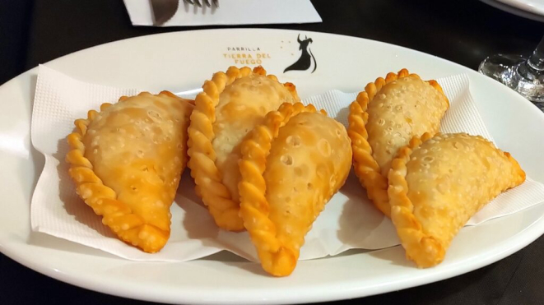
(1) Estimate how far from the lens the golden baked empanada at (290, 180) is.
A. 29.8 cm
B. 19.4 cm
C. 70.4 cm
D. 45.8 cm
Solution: D.
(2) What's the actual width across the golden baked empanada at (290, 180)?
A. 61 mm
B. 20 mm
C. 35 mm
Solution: A.
